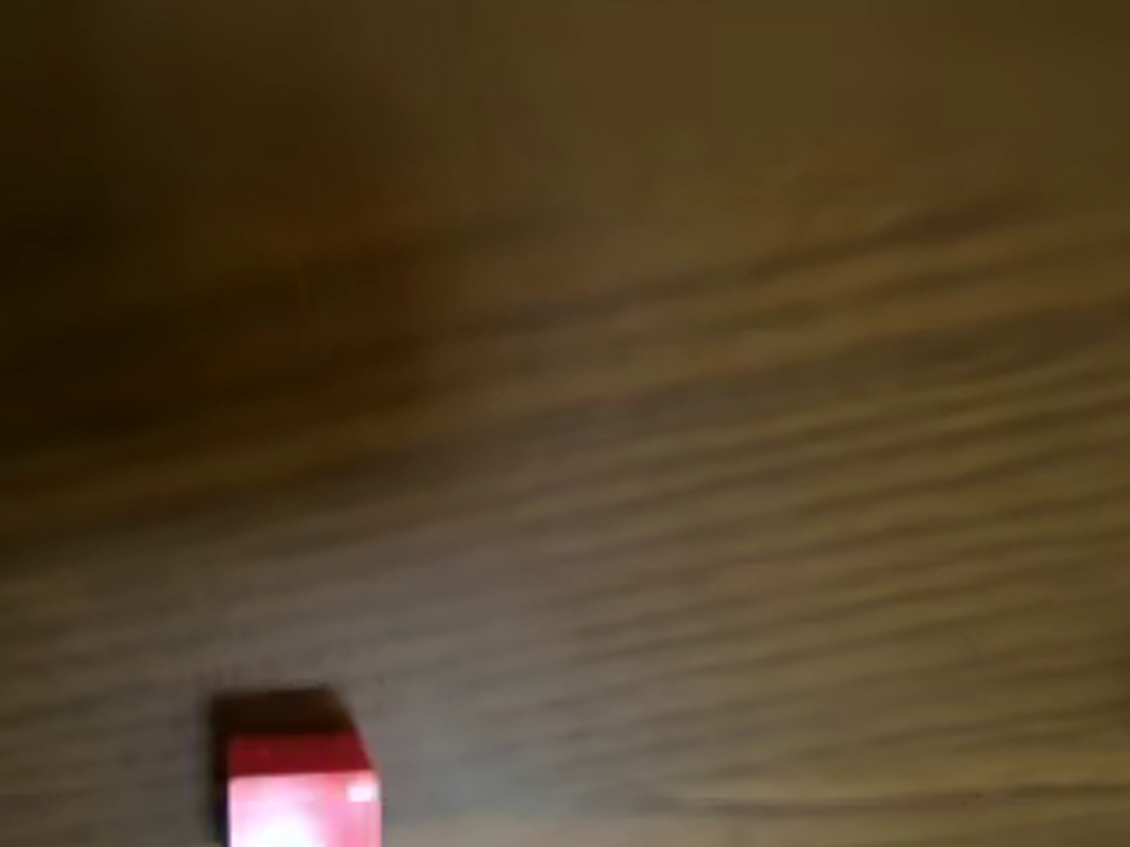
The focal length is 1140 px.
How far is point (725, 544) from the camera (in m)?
0.24
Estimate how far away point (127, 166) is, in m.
0.21
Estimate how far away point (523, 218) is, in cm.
22.6
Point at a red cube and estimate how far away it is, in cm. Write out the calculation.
Pixel: (302, 778)
Opposite edges: (229, 826), (379, 826)
Size in pixels = 379 - 229 = 150 px
Physical size ~ 2.6 cm
Depth = focal length * physical size / size in pixels = 1140 * 2.6 / 150 = 19.8 cm
